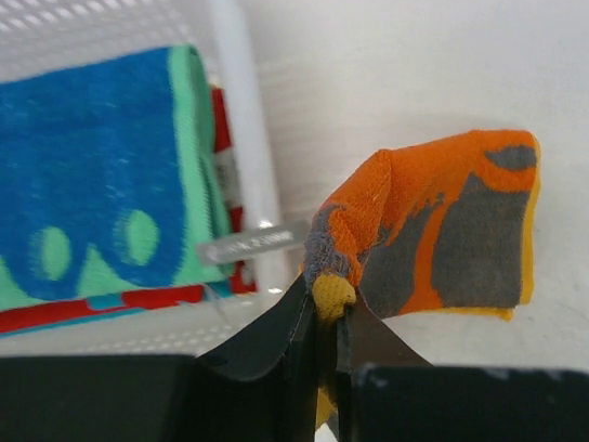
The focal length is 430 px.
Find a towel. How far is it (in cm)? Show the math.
Pixel: (112, 196)
Endpoints: (87, 66), (117, 292)
Size in pixels = √((117 − 87)² + (292 − 66)²) = 228 px
Actual size ≈ 12.8 cm
Depth = focal length × actual size ÷ size in pixels = 430 × 12.8 ÷ 228 = 24.1 cm
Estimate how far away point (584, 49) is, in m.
0.300
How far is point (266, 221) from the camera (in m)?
0.218
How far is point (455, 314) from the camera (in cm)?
31.0
